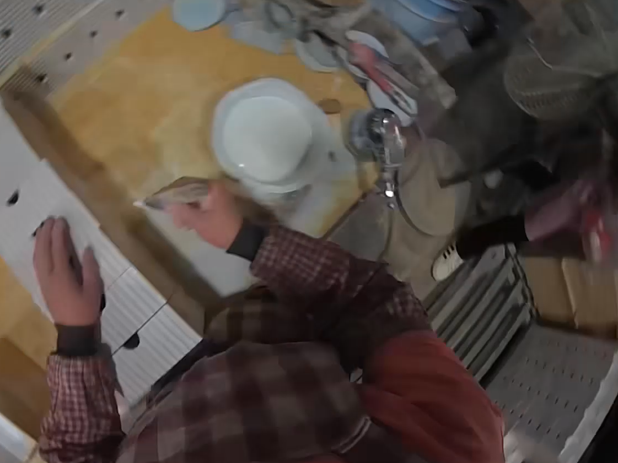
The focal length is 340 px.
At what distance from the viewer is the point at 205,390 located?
270 millimetres

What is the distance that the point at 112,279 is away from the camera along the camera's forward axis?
357 millimetres

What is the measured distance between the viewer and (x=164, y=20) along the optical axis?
51.0 centimetres

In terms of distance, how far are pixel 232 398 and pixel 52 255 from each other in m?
0.266

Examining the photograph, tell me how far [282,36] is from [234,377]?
618mm

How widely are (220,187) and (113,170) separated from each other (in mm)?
296

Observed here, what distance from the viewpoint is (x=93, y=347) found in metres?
0.335

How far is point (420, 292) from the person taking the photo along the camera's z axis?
1.440 metres

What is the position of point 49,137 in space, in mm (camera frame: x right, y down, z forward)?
(-445, -165, 449)

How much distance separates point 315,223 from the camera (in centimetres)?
63.3

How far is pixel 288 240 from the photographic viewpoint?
379 millimetres

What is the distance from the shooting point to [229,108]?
0.537 m

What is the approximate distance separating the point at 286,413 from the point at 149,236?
40.0 centimetres

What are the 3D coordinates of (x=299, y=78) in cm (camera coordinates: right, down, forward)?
(-0.9, -30.2, 62.7)

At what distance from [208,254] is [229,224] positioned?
25.6 centimetres

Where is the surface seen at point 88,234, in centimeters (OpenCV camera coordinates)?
(-26.6, 0.6, 35.1)

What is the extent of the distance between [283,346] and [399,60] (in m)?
0.688

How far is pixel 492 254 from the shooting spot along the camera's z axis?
1434mm
